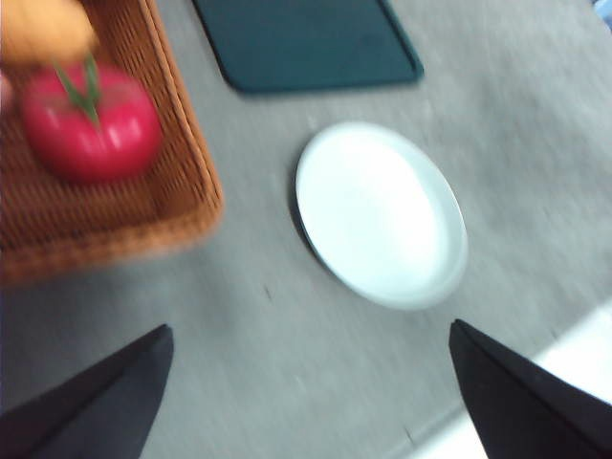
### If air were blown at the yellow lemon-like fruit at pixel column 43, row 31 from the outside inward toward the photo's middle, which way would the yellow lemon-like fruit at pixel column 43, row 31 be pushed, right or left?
Right

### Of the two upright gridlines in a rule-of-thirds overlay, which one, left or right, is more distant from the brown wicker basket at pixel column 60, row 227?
Right

